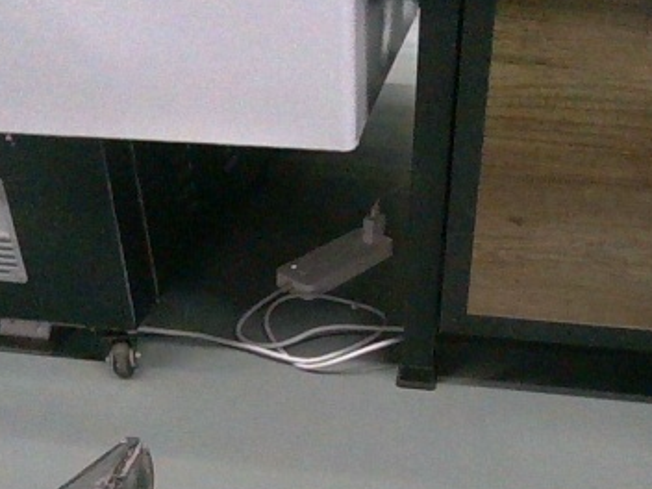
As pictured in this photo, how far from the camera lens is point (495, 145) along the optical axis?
82.5cm

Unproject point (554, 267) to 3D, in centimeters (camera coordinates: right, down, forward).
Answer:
(27.5, 2.8, 87.2)

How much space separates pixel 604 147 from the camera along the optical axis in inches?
31.89

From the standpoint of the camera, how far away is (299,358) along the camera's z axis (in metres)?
0.988

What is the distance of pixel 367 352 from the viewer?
997mm

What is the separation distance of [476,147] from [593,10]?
0.583ft

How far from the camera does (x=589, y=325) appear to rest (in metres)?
0.898

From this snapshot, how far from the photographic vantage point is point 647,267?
851mm

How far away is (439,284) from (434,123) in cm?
20.2

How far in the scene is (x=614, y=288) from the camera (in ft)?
2.848

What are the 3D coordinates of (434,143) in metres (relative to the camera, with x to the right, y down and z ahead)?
(0.118, -0.108, 0.804)

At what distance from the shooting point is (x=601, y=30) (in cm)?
75.5

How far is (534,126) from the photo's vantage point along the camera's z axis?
81.3 centimetres

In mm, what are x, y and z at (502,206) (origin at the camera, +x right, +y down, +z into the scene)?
(207, -44, 858)
